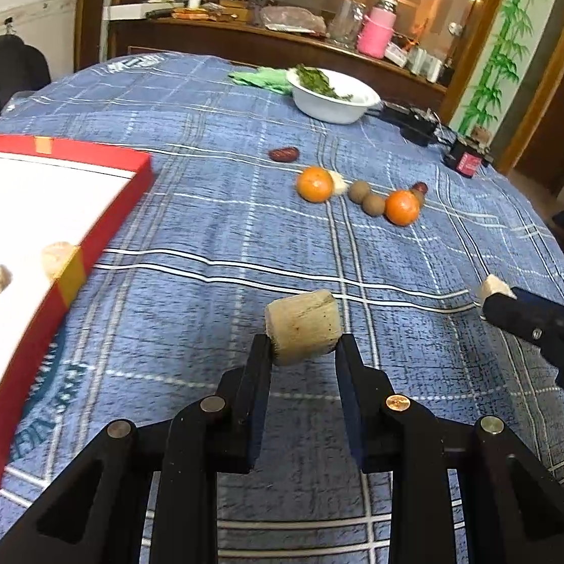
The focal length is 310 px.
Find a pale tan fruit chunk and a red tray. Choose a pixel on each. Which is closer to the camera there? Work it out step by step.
Pale tan fruit chunk: at (303, 326), depth ≈ 11.1 cm
Red tray: at (108, 220), depth ≈ 17.8 cm
Depths: 11.1 < 17.8
Closer: pale tan fruit chunk
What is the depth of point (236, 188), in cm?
26.2
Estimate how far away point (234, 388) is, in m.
0.089
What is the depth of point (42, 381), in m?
0.114
